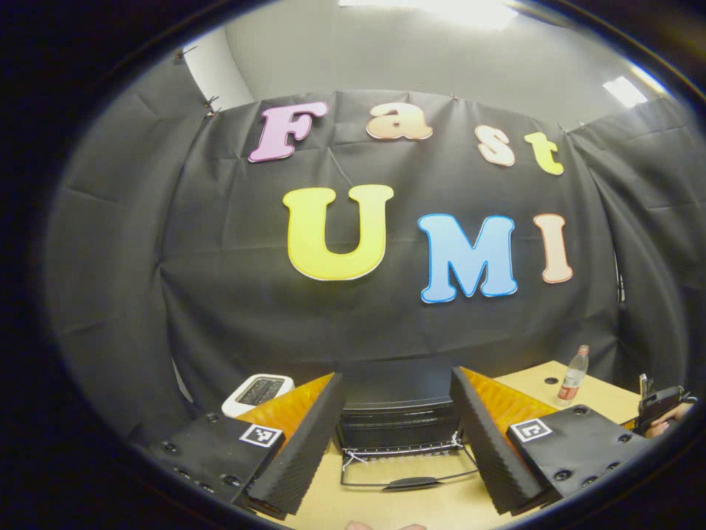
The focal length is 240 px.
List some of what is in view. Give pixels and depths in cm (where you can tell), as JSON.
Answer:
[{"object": "bottle", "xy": [572, 375], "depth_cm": 33.9}, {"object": "black electric oven", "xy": [397, 425]}, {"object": "white toaster", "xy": [256, 391], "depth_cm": 45.8}]

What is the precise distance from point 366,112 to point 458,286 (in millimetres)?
821

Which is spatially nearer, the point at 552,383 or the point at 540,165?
the point at 552,383

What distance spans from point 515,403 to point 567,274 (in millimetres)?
970

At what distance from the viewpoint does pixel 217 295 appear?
2.298ft

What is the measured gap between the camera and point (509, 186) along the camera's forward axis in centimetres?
69.9

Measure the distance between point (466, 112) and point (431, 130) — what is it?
247 mm

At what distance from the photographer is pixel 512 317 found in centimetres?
65.9

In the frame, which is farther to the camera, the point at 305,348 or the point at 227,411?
the point at 305,348

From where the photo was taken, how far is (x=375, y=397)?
1.279ft

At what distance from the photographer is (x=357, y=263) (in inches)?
27.07

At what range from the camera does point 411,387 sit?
0.417 meters

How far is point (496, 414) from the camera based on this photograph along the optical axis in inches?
2.72

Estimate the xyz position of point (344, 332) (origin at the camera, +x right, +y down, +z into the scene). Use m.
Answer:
(-0.030, 0.230, 0.685)

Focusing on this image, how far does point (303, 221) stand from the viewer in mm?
708

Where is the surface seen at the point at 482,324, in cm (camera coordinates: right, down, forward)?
(41.8, 22.3, 66.5)

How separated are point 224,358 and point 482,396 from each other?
86.9 centimetres

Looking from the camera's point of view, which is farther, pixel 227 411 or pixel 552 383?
pixel 552 383
